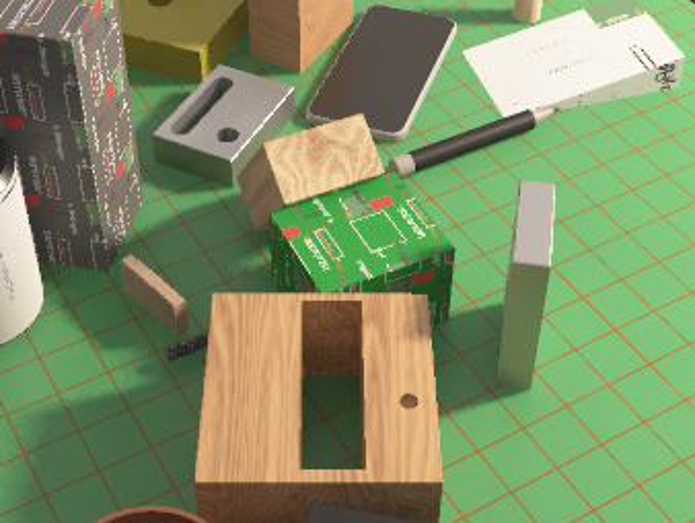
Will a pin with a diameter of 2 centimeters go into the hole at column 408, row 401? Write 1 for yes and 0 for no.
0

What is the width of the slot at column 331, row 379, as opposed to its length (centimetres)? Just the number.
3

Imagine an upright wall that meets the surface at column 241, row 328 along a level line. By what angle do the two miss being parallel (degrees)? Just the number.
90

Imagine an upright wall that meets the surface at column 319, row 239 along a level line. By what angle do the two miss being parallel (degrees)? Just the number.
90

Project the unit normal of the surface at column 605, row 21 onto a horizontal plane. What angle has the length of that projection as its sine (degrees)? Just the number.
12

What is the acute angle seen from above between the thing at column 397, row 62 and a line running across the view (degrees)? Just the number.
71

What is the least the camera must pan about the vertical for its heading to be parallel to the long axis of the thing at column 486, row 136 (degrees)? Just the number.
60

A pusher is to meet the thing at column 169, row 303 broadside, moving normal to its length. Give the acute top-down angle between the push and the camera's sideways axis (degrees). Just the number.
44

